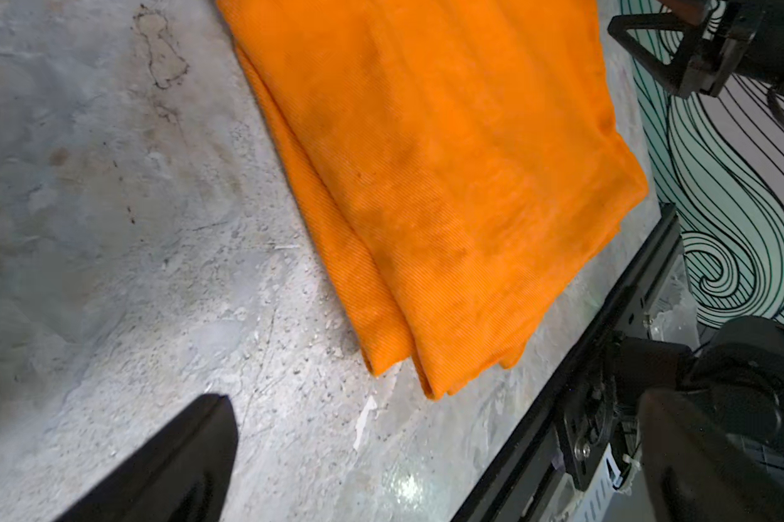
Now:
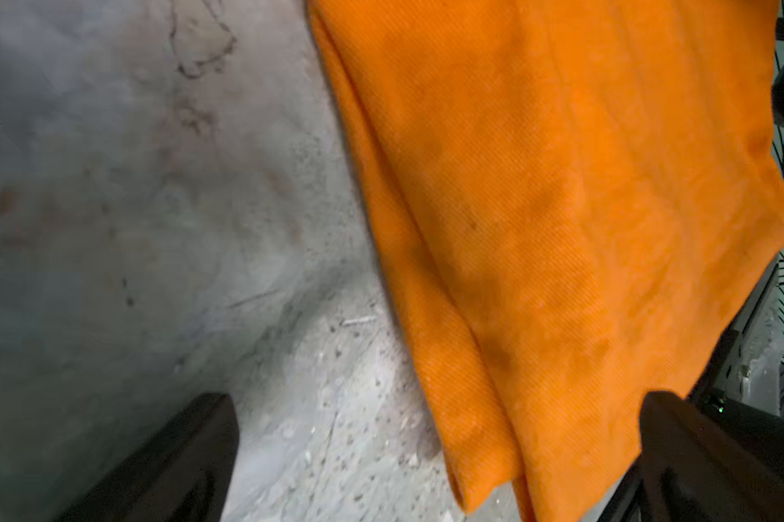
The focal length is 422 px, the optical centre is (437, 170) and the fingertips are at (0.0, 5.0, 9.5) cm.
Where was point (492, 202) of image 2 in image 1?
[370, 159]
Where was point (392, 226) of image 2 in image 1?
[304, 182]
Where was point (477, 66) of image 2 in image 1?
[350, 72]
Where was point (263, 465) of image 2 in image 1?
[225, 337]
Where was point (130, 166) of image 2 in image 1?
[129, 140]
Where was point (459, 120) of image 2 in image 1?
[341, 107]
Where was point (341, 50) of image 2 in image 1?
[258, 68]
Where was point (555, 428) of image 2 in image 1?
[429, 306]
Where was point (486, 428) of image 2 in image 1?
[384, 316]
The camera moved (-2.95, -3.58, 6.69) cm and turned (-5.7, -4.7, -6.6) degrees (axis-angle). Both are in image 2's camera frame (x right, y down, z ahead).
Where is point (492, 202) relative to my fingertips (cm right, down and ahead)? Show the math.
In image 1: (370, 159)
Lens distortion: small
With the camera's turn undone = (370, 159) rotated by (5.7, 4.7, 6.6) degrees = (409, 111)
Shift in y = 111 - 202 = -91 px
Pixels from centre = 111 - 170 = -59 px
Depth = (focal length × move down - pixels from centre × move ahead) / shift = (422 × (-3.58) - (-59) × 6.69) / (-91) = (-1510.76 - (-394.71)) / (-91) = -1116.05 / (-91) = 12.3 cm
Right of the camera = (x - centre x) × depth / focal length = (492 - 437) × 12.3 / 422 = 1.6 cm
Down from the camera = (y - centre y) × depth / focal length = (202 - 170) × 12.3 / 422 = 0.9 cm
Offset = (right, down, depth) - fingertips = (1.6, 0.9, 12.3) - (0.0, 5.0, 9.5) = (1.6, -4.1, 2.8) cm
Between the fingers? no
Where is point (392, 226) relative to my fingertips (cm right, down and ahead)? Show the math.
In image 1: (304, 182)
Lens distortion: small
With the camera's turn undone = (304, 182) rotated by (5.7, 4.7, 6.6) degrees = (343, 127)
Shift in y = 127 - 226 = -99 px
Pixels from centre = 127 - 170 = -43 px
Depth = (focal length × move down - pixels from centre × move ahead) / shift = (422 × (-3.58) - (-43) × 6.69) / (-99) = (-1510.76 - (-287.67)) / (-99) = -1223.09 / (-99) = 12.4 cm
Right of the camera = (x - centre x) × depth / focal length = (392 - 437) × 12.4 / 422 = -1.3 cm
Down from the camera = (y - centre y) × depth / focal length = (226 - 170) × 12.4 / 422 = 1.6 cm
Offset = (right, down, depth) - fingertips = (-1.3, 1.6, 12.4) - (0.0, 5.0, 9.5) = (-1.3, -3.4, 2.9) cm
Between the fingers? no
